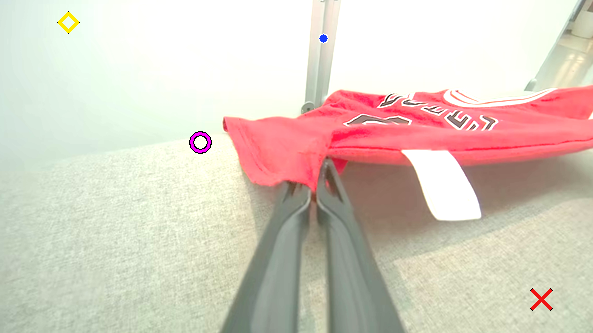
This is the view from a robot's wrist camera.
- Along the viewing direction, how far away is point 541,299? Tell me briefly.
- 149 millimetres.
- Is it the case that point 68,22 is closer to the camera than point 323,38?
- Yes.
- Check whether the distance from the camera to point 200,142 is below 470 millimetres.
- Yes.
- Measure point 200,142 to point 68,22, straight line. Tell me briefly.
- 340 millimetres
